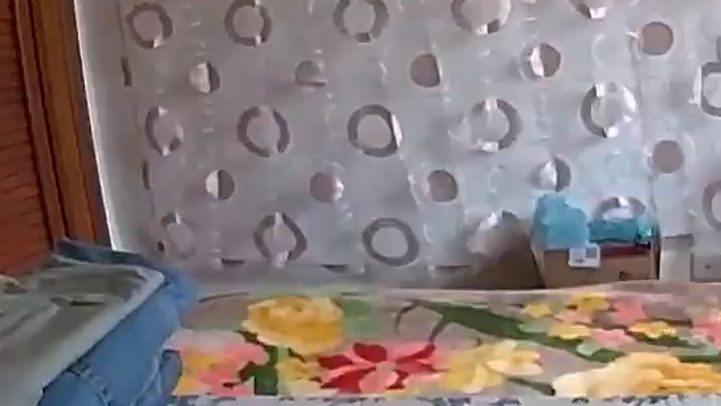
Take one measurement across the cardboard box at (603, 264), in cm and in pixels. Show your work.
Real size ≈ 28.2 cm
Edges: (540, 270), (658, 259)
Apparent size = √((658 - 540)² + (270 - 259)²) = 119 px
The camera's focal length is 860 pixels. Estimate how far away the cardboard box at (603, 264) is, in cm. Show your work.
Distance from the camera = focal length · real size / apparent size = 860 · 28.2 / 119 = 203.8 cm
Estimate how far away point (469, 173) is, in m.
2.198
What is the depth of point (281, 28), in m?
2.173
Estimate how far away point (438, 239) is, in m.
2.263
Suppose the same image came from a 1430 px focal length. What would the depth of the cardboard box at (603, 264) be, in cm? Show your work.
Distance from the camera = focal length · real size / apparent size = 1430 · 28.2 / 119 = 338.9 cm
